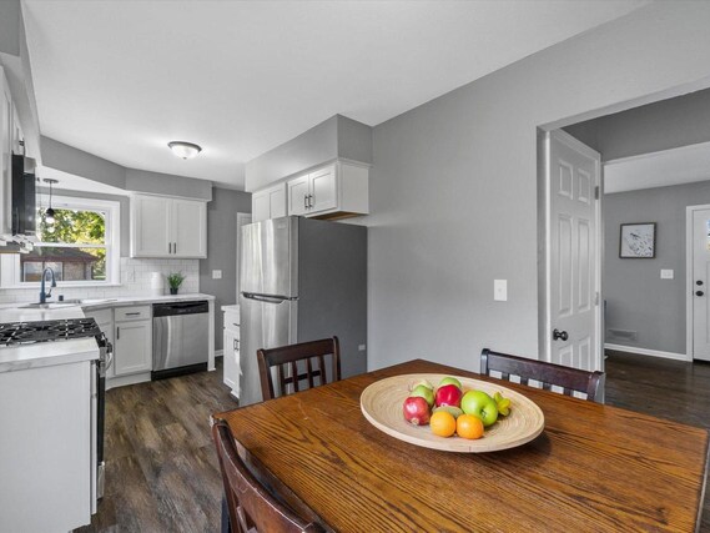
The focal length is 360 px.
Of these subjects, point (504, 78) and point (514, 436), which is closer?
point (514, 436)

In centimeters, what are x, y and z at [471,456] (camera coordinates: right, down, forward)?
(29, 47, 88)

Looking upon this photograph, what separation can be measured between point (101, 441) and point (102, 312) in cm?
189

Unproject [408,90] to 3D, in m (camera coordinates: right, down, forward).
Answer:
(0.35, -1.15, 2.34)

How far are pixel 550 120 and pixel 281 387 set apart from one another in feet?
6.13

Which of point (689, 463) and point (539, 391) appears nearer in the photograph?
point (689, 463)

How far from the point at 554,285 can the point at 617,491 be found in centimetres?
147

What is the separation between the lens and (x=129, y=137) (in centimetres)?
318

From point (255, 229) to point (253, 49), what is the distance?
137 cm

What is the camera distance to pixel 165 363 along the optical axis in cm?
400

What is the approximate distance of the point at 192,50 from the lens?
1921mm

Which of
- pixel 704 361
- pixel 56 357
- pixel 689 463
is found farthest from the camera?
pixel 704 361

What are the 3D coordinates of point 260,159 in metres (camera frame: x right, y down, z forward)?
(-0.98, -1.10, 3.69)

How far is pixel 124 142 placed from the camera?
3.30m

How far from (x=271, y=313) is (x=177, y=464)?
1.11m

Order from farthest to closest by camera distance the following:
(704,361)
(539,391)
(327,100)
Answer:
(704,361) > (327,100) > (539,391)

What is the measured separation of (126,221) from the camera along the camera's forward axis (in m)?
4.37

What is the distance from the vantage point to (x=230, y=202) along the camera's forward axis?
5139 mm

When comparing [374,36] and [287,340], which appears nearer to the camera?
[374,36]

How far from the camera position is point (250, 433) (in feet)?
3.31

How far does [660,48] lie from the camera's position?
1530 millimetres

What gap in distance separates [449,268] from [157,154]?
312 cm

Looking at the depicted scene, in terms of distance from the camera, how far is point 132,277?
441 cm
